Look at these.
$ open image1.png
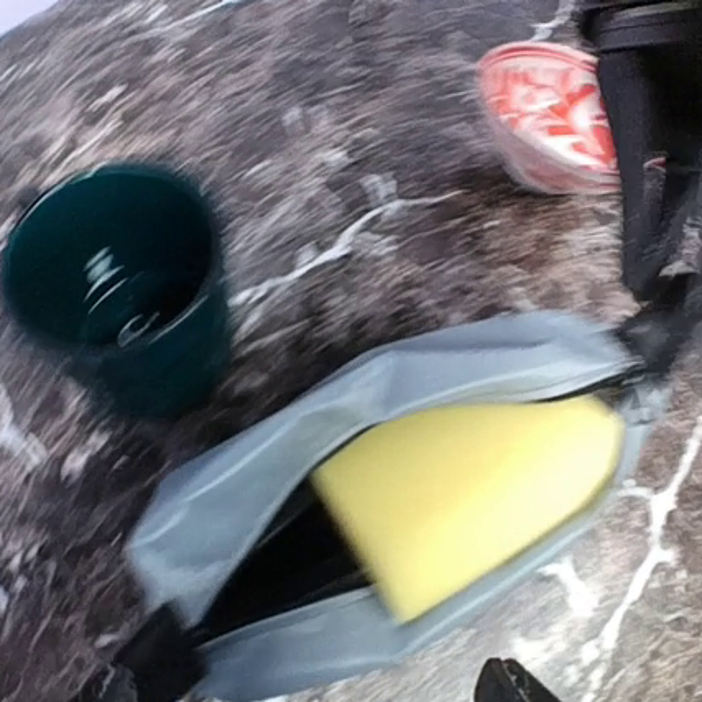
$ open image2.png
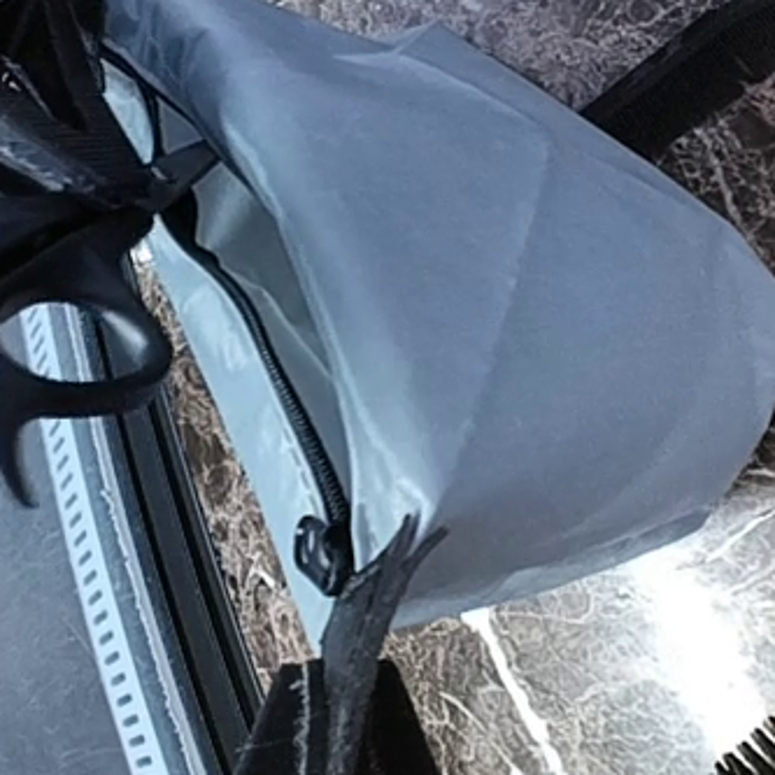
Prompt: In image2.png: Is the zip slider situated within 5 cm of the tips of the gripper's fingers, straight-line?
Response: yes

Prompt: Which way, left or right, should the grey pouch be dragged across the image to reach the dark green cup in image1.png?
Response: left

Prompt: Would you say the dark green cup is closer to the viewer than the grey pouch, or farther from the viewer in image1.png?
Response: farther

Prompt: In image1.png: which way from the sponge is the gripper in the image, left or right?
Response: left

